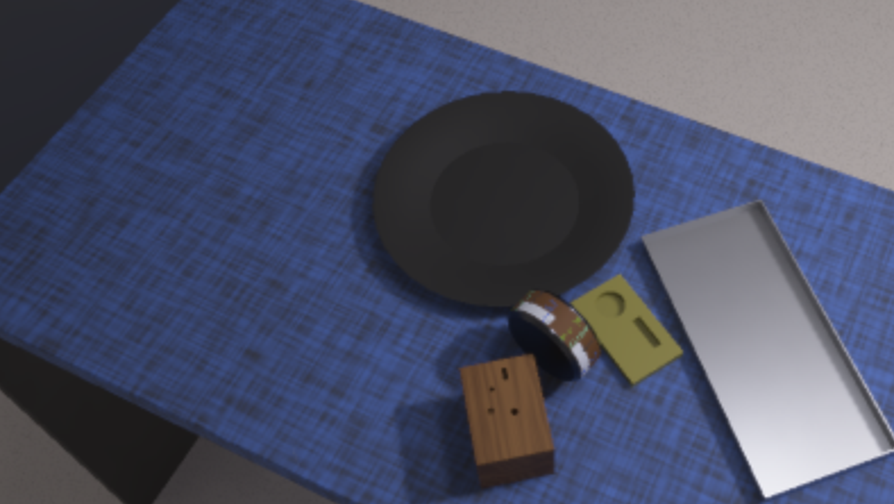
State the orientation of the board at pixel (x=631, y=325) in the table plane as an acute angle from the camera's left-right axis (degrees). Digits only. 60
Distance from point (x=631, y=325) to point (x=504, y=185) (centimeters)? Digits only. 20
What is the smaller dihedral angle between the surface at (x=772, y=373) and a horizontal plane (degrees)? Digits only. 0
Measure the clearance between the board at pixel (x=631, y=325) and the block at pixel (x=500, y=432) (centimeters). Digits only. 7
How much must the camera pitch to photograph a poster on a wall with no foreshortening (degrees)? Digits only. 58
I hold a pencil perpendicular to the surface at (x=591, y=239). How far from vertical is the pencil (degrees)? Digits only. 19
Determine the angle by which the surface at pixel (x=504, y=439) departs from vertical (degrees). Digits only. 90
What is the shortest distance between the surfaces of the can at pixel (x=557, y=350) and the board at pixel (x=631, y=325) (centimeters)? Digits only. 2
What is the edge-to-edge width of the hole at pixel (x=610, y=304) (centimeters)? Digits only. 3
